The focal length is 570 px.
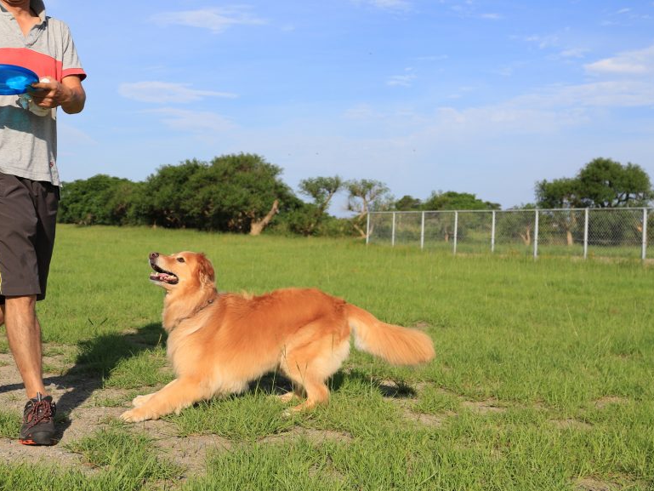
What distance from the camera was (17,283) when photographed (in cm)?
295

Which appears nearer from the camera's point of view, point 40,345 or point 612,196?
point 40,345

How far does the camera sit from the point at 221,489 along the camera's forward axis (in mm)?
2280

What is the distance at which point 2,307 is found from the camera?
123 inches

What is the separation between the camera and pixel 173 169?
38898 millimetres

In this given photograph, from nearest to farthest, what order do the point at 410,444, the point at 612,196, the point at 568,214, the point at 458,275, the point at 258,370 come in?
the point at 410,444 < the point at 258,370 < the point at 458,275 < the point at 568,214 < the point at 612,196

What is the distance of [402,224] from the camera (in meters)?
21.5

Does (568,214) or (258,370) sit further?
(568,214)

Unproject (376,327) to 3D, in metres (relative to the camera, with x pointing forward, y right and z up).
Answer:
(3.87, 0.33, -0.55)

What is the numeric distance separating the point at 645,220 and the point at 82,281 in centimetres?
1345

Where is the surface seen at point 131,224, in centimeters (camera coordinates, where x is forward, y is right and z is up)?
(4218, -1459, 158)

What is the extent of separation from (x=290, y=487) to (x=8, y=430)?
159cm

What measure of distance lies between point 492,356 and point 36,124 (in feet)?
13.3

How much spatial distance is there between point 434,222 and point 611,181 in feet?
65.8

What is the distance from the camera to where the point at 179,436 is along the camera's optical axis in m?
3.09

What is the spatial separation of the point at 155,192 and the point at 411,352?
37462mm

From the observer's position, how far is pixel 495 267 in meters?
14.2

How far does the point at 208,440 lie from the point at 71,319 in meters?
4.06

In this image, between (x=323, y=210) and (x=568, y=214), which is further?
(x=323, y=210)

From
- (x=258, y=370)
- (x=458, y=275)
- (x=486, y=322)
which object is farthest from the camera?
(x=458, y=275)

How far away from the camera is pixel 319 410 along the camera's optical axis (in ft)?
11.6

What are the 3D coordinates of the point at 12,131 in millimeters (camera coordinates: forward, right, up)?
(3046, -1706, 618)

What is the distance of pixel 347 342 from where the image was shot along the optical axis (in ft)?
12.5
